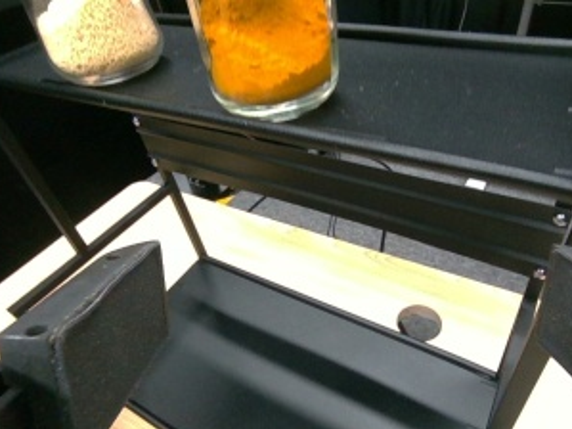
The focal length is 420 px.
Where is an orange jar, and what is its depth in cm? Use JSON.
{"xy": [264, 52], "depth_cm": 16.1}
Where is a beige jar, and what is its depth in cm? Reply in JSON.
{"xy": [96, 33], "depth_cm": 22.2}
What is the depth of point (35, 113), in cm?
119.2
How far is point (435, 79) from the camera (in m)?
0.199
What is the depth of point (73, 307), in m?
0.065
